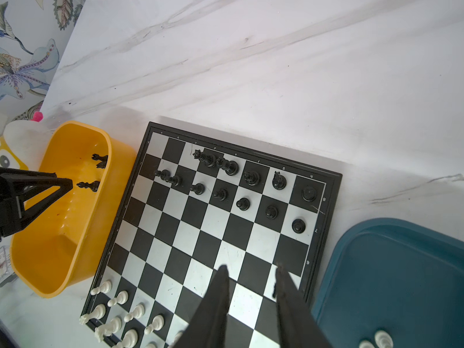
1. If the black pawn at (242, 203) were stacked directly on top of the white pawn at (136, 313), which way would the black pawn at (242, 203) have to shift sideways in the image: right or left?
Left
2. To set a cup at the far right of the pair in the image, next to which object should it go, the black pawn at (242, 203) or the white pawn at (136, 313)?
The black pawn
